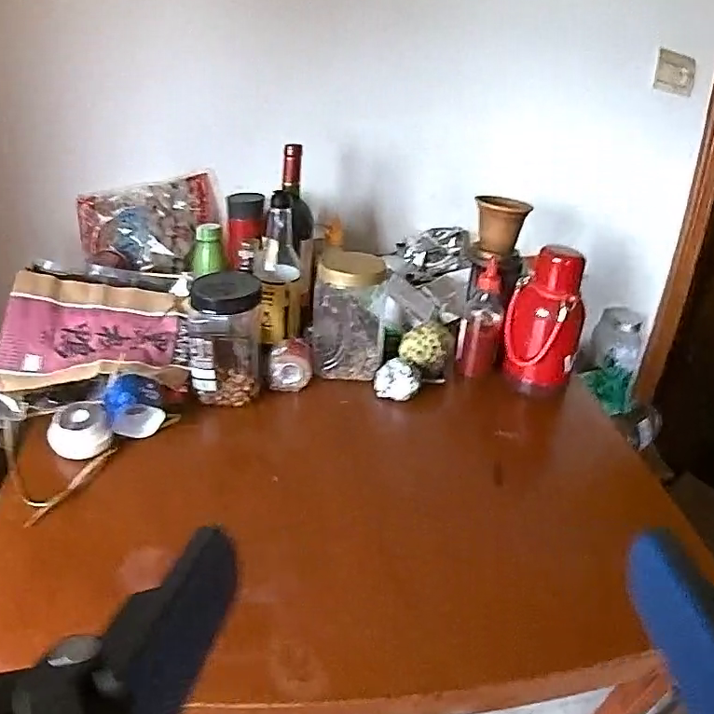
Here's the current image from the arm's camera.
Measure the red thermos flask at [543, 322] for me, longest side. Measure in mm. 204 mm
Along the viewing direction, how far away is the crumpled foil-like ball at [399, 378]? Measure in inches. 28.8 in
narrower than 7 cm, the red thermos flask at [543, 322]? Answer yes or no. no
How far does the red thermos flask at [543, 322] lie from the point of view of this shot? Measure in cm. 74.3 cm
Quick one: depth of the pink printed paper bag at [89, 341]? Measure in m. 0.650 m
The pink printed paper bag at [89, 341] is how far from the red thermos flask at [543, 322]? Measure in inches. 23.7 in
